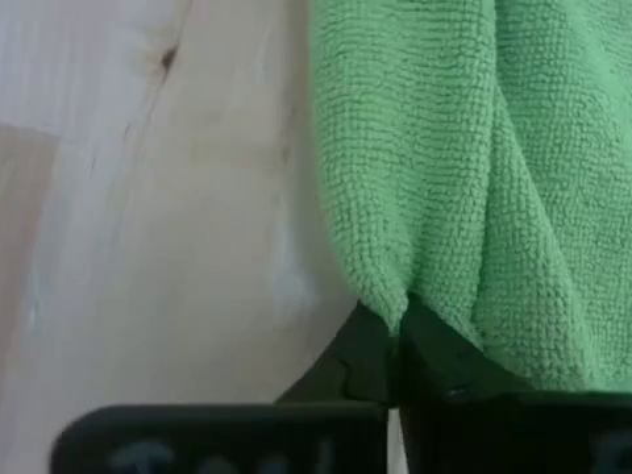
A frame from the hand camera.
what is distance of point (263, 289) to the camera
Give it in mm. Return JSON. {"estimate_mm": 94}
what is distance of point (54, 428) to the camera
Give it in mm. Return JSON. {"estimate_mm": 87}
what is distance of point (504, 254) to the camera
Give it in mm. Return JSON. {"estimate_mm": 104}
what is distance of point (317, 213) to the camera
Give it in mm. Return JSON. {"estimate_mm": 99}
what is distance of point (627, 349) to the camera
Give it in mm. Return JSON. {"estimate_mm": 113}
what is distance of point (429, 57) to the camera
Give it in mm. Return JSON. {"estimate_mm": 105}
